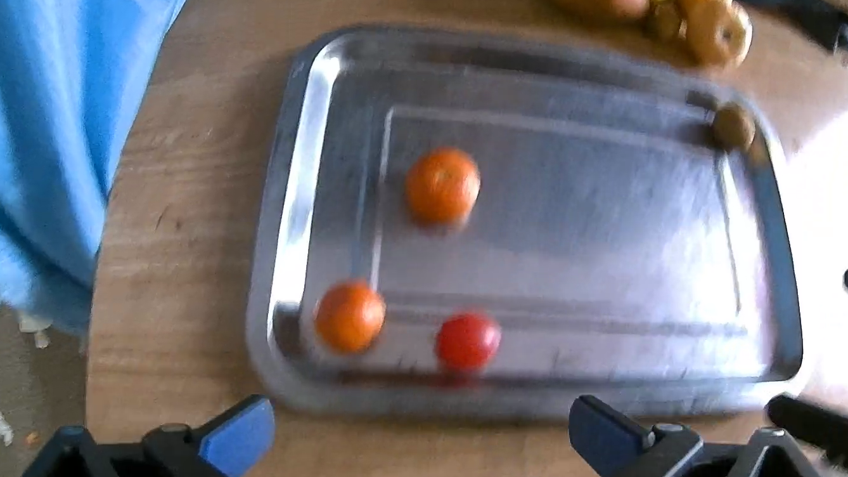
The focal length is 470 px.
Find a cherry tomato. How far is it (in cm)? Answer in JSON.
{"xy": [468, 340], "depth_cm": 19.0}
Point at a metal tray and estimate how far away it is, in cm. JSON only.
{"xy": [626, 251], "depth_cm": 22.2}
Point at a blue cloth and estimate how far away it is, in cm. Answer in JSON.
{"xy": [31, 162], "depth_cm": 17.2}
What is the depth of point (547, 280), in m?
0.217
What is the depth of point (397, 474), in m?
0.191
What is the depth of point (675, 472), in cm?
7.0
